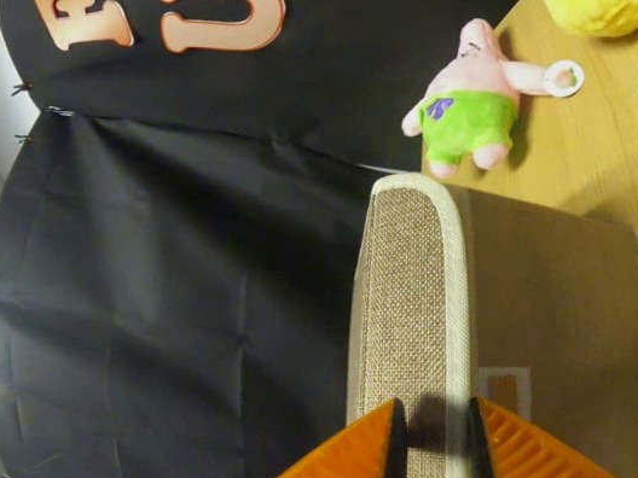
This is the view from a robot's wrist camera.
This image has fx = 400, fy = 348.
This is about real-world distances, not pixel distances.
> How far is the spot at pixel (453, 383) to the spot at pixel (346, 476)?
6.5 cm
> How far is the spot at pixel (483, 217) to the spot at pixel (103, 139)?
129.2 cm
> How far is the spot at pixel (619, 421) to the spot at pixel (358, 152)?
111.5 cm
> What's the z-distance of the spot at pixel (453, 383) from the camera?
13.6 cm
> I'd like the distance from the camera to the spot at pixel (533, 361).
15.1 cm
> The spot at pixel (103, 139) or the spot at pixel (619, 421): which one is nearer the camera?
the spot at pixel (619, 421)
